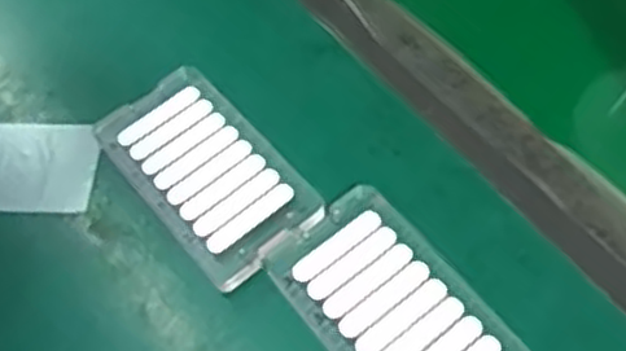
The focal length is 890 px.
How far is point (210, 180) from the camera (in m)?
0.466
